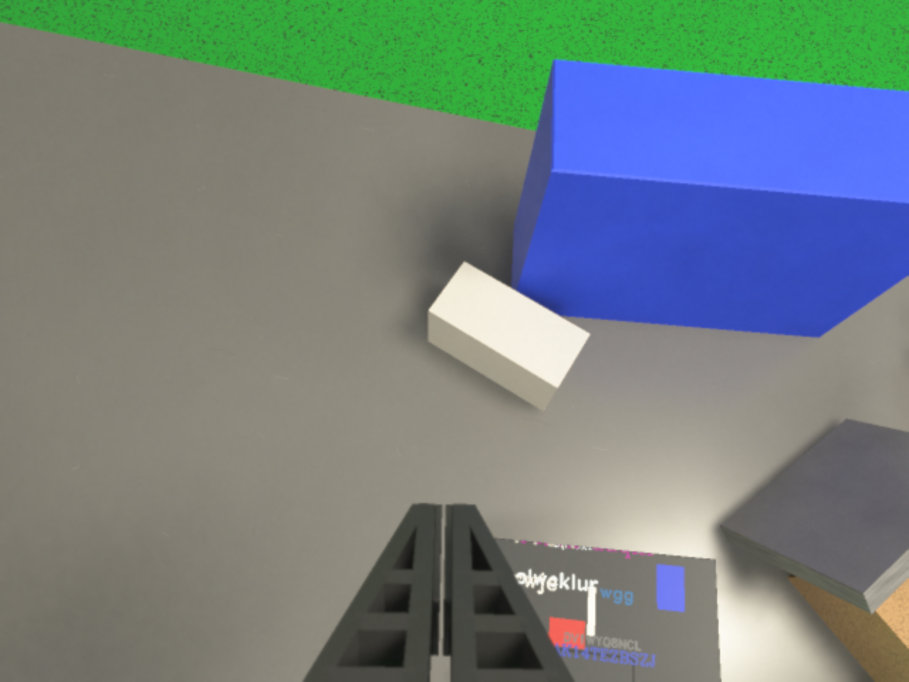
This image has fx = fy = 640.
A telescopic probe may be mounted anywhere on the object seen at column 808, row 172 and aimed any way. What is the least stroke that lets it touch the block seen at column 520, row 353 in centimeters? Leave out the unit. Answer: 0.7
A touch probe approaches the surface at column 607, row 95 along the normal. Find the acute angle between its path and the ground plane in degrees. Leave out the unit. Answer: 90
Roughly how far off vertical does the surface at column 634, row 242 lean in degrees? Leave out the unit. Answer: 0
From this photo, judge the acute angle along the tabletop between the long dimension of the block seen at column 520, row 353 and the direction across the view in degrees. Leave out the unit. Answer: 32
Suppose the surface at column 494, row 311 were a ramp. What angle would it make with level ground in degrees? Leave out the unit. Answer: 0
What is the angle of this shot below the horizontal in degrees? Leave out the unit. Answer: 67
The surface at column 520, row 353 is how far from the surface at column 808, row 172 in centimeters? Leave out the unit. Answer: 13.5
